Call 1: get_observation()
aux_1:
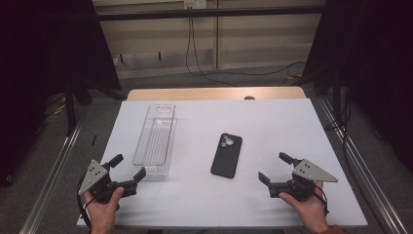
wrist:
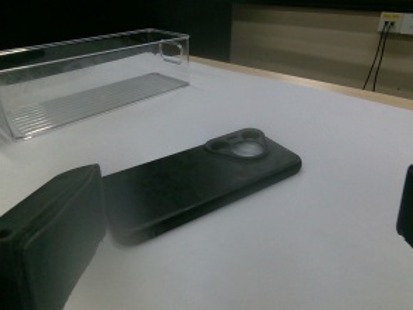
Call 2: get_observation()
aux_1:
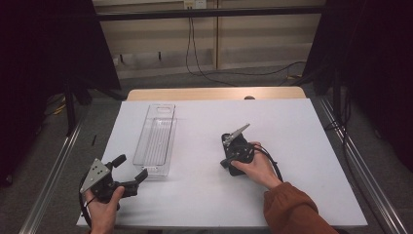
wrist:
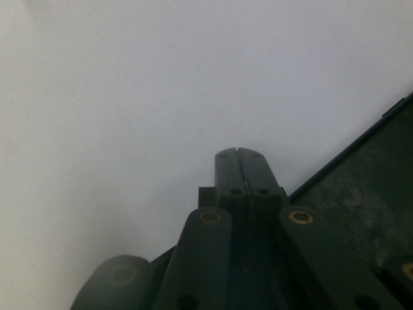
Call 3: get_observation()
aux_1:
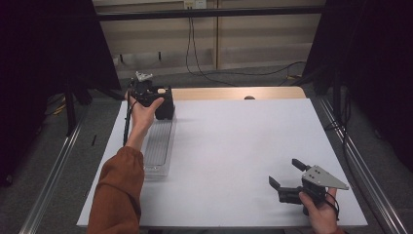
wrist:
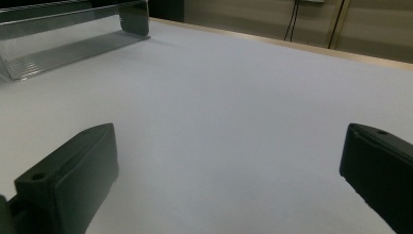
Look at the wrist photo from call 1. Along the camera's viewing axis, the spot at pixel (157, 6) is 108 cm out.
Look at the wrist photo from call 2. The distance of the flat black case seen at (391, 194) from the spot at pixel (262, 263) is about 4 cm.
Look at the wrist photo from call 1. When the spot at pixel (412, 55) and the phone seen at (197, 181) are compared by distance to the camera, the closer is the phone seen at (197, 181).
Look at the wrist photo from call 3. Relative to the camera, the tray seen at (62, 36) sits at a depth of 34 cm.
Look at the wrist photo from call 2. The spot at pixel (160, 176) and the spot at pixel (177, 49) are 6 cm apart.
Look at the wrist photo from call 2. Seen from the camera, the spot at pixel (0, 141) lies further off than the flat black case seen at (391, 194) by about 7 cm.
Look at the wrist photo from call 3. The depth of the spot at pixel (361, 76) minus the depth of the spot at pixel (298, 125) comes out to 9 cm.
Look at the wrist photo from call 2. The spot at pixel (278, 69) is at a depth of 12 cm.
